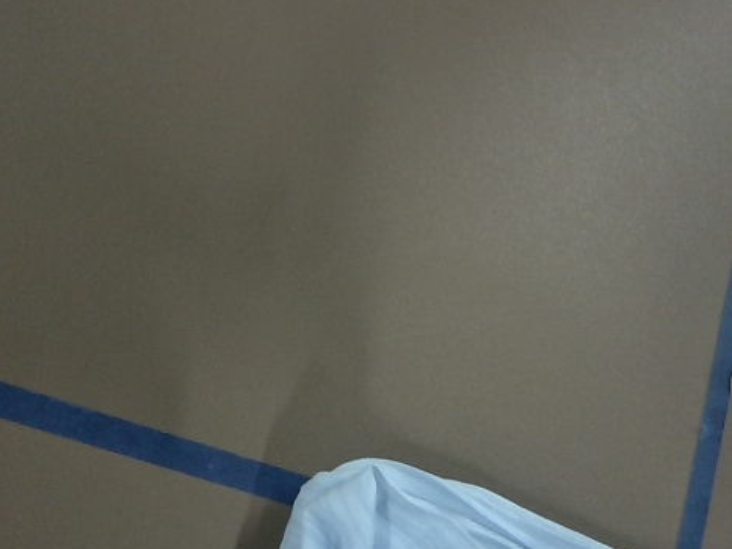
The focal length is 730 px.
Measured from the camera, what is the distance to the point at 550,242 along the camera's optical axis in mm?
255

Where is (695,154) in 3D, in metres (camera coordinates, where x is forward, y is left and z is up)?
(0.273, -0.123, 0.045)

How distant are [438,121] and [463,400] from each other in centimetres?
9.5

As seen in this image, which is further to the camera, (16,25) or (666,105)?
(666,105)

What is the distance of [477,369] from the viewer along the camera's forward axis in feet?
0.794

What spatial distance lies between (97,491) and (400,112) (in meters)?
0.153

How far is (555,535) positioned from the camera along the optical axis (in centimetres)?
22.5

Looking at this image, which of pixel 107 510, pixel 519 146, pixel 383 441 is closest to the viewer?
pixel 107 510

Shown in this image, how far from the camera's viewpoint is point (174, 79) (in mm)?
236

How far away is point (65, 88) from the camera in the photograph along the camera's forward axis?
22.8 centimetres

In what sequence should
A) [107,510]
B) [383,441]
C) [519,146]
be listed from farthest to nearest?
[519,146]
[383,441]
[107,510]

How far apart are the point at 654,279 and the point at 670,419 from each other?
0.050 metres

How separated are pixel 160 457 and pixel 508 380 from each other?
114 millimetres

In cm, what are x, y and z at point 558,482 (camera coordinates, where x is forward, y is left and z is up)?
(24.2, -6.4, -6.9)

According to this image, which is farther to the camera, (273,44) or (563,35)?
(563,35)

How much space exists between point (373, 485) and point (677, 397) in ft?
0.384

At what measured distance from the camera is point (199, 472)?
8.60 inches

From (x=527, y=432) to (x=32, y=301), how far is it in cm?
16.1

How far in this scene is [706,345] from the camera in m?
0.263

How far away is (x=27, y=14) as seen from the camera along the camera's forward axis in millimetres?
230

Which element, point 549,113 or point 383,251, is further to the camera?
point 549,113

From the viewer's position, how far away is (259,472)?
0.222 m

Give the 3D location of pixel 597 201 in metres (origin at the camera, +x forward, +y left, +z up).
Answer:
(0.261, -0.083, 0.026)
